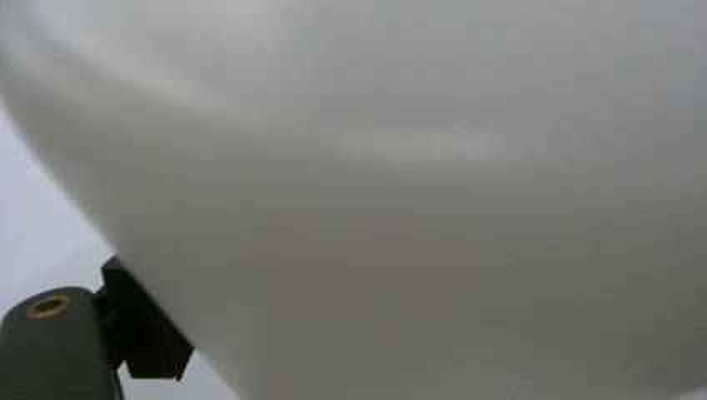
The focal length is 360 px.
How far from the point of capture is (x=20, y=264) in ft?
0.54

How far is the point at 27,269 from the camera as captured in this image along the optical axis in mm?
163

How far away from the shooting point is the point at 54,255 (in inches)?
6.63

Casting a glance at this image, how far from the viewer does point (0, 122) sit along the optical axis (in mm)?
222

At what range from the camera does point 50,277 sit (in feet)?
0.53

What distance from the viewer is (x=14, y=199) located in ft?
0.61

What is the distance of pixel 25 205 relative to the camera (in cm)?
18.5

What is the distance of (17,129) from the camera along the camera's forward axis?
0.718ft

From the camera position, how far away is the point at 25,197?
18.8 centimetres
